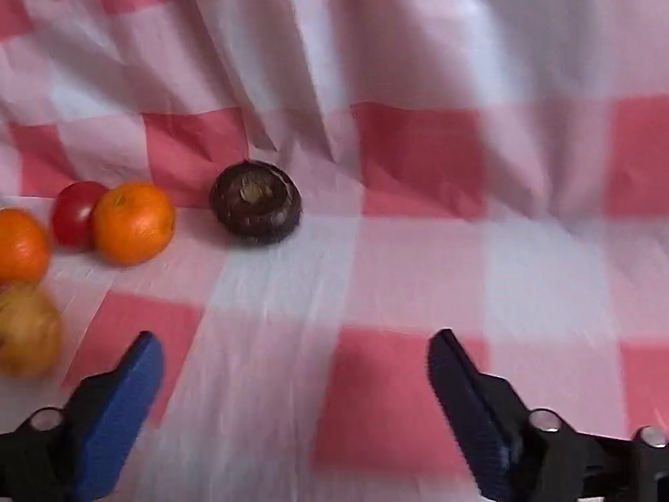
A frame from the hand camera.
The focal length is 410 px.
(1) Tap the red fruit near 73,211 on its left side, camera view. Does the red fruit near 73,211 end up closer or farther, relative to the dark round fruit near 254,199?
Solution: Closer
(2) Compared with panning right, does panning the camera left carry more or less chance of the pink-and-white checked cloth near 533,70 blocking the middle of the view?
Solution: Less
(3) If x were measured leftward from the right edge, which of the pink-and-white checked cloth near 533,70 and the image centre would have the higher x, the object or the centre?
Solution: The centre
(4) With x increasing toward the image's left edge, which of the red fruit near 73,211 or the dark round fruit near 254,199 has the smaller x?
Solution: The dark round fruit
